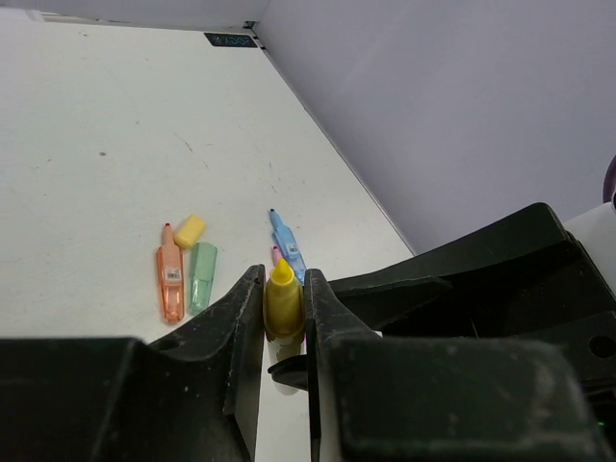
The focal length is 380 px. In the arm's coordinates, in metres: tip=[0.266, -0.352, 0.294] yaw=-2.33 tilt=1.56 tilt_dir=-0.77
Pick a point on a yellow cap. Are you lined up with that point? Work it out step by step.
Yellow cap: at (283, 274)
Spot straight below the gripper: (133, 414)
Error right in the picture ≈ -0.012 m, ignoring height (the point only appears right of the landing spot because of the viewpoint)
Error up in the picture ≈ -0.015 m, ignoring height (the point only appears above the landing spot because of the viewpoint)
Picture right, in the arm's axes = (cos(yaw), sin(yaw)) = (cos(-2.33), sin(-2.33)) = (-0.688, -0.725)
Picture up, in the arm's axes = (-sin(yaw), cos(yaw)) = (0.725, -0.688)
Move = error right * picture right + error up * picture up = -0.012 * (-0.688, -0.725) + (-0.015) * (0.725, -0.688) = (-0.003, 0.019) m
New position = tip + move = (0.266, -0.352) + (-0.003, 0.019) = (0.263, -0.333) m
Distance to move = sqrt((-0.003)^2 + 0.019^2) = 0.019 m
Lined up (within 0.02 m)? 0.019 < 0.02, so yes
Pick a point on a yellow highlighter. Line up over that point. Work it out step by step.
Yellow highlighter: at (189, 233)
Spot straight below the gripper: (133, 414)
Error right in the picture ≈ 0.007 m
Error up in the picture ≈ 0.189 m
Picture right, in the arm's axes = (cos(yaw), sin(yaw)) = (cos(-2.33), sin(-2.33)) = (-0.688, -0.725)
Picture up, in the arm's axes = (-sin(yaw), cos(yaw)) = (0.725, -0.688)
Move = error right * picture right + error up * picture up = 0.007 * (-0.688, -0.725) + 0.189 * (0.725, -0.688) = (0.132, -0.135) m
New position = tip + move = (0.266, -0.352) + (0.132, -0.135) = (0.398, -0.487) m
Distance to move = sqrt(0.132^2 + (-0.135)^2) = 0.189 m
Lined up before the move (within 0.02 m)? 0.189 >= 0.02, so no
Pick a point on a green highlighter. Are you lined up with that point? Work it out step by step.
Green highlighter: at (204, 252)
Spot straight below the gripper: (133, 414)
Error right in the picture ≈ 0.030 m
Error up in the picture ≈ 0.173 m
Picture right, in the arm's axes = (cos(yaw), sin(yaw)) = (cos(-2.33), sin(-2.33)) = (-0.688, -0.725)
Picture up, in the arm's axes = (-sin(yaw), cos(yaw)) = (0.725, -0.688)
Move = error right * picture right + error up * picture up = 0.030 * (-0.688, -0.725) + 0.173 * (0.725, -0.688) = (0.105, -0.141) m
New position = tip + move = (0.266, -0.352) + (0.105, -0.141) = (0.371, -0.493) m
Distance to move = sqrt(0.105^2 + (-0.141)^2) = 0.176 m
Lined up (within 0.02 m)? 0.176 >= 0.02, so no
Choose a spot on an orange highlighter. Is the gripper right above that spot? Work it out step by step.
Orange highlighter: at (169, 259)
Spot straight below the gripper: (133, 414)
Error right in the picture ≈ -0.005 m, ignoring height (the point only appears right of the landing spot because of the viewpoint)
Error up in the picture ≈ 0.152 m
Picture right, in the arm's axes = (cos(yaw), sin(yaw)) = (cos(-2.33), sin(-2.33)) = (-0.688, -0.725)
Picture up, in the arm's axes = (-sin(yaw), cos(yaw)) = (0.725, -0.688)
Move = error right * picture right + error up * picture up = -0.005 * (-0.688, -0.725) + 0.152 * (0.725, -0.688) = (0.114, -0.101) m
New position = tip + move = (0.266, -0.352) + (0.114, -0.101) = (0.380, -0.453) m
Distance to move = sqrt(0.114^2 + (-0.101)^2) = 0.152 m
Lined up (within 0.02 m)? 0.152 >= 0.02, so no
